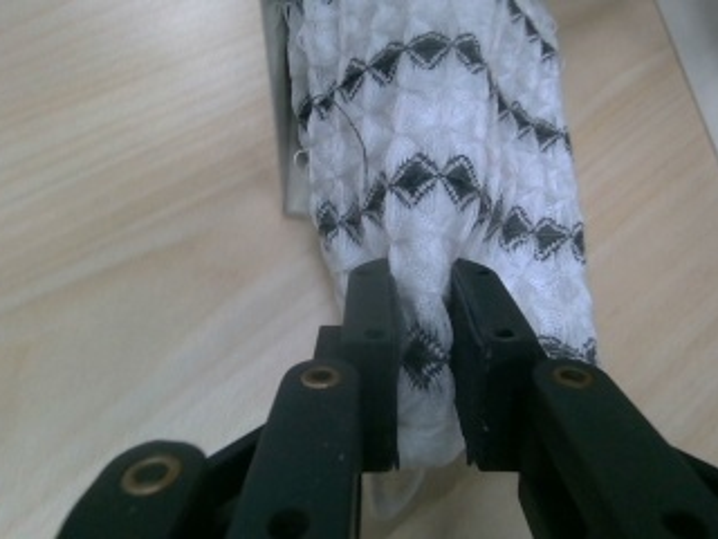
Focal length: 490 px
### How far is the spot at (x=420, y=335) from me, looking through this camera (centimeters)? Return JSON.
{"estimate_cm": 8.3}

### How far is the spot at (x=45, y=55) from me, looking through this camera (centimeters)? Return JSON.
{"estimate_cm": 16.0}

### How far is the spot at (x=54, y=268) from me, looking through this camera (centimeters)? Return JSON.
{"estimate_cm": 12.8}

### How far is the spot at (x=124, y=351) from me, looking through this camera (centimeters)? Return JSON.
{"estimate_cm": 12.0}

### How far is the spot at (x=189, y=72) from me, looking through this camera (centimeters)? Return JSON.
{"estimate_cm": 16.1}

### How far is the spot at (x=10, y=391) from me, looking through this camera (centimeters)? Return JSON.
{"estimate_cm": 11.4}

